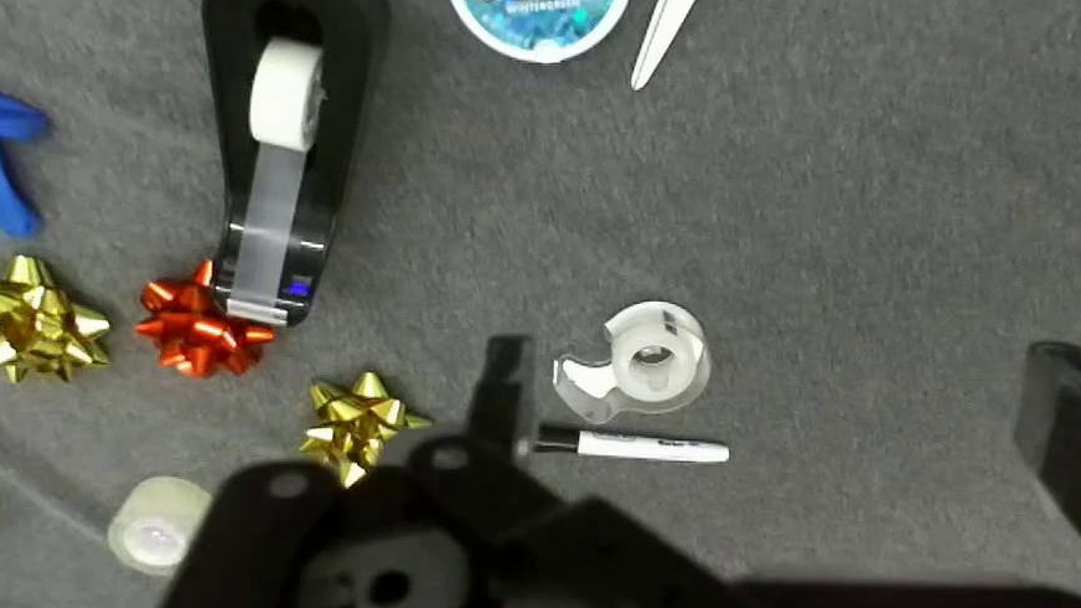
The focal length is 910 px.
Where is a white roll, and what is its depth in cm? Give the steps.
Position in the image: (284, 101)
Opposite edges: (277, 145), (297, 42)
Apparent size = √((297 − 277)² + (145 − 42)²) = 105 px
Actual size ≈ 4.1 cm
Distance from the camera = focal length × actual size ÷ apparent size = 910 × 4.1 ÷ 105 = 35.5 cm
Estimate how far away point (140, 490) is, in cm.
53.4
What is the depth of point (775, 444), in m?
0.527
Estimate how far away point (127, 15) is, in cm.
39.9
